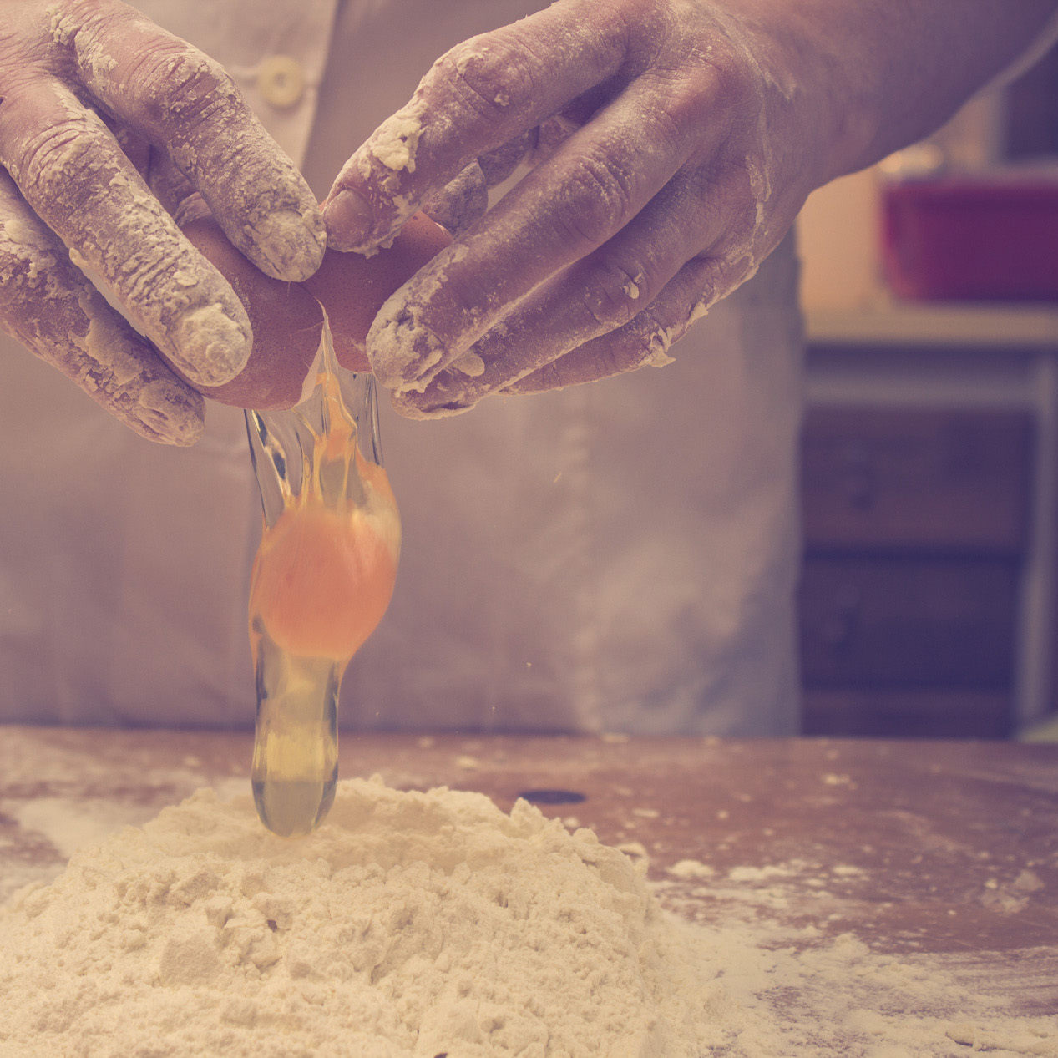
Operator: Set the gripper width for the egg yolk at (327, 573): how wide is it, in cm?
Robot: Approximately 3.2 centimeters
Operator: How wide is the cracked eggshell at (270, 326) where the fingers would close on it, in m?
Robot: Approximately 0.043 meters
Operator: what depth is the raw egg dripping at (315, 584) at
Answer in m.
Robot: Approximately 0.454 meters
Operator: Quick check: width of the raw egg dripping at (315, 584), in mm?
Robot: Approximately 32 millimeters
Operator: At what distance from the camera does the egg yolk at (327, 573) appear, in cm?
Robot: Approximately 45.4 centimeters
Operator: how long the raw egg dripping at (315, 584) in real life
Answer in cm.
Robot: Approximately 11.7 centimeters
